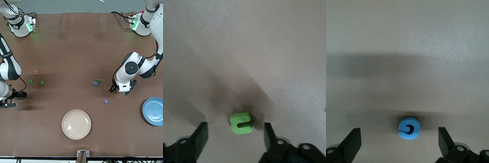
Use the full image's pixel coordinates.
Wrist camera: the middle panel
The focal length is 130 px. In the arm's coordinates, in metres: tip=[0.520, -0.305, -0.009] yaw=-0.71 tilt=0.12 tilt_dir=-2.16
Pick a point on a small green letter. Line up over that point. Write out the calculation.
Small green letter: pixel (240, 123)
Where the gripper would land: (235, 132)
Gap right in the image ≈ 0.007 m
Gap up in the image ≈ 0.014 m
Image right, in the arm's axes = (cos(yaw), sin(yaw)) = (cos(-0.71), sin(-0.71)) = (0.758, -0.652)
Image up, in the arm's axes = (-sin(yaw), cos(yaw)) = (0.652, 0.758)
Move = gap right × image right + gap up × image up = 0.007 × (0.758, -0.652) + 0.014 × (0.652, 0.758) = (0.014, 0.006) m
Goal = tip + move = (0.520, -0.305) + (0.014, 0.006) = (0.534, -0.299) m
Distance to move = √(0.014² + 0.006²) = 0.015 m
Lined up before moving (within 0.02 m)? 0.015 < 0.02, so yes
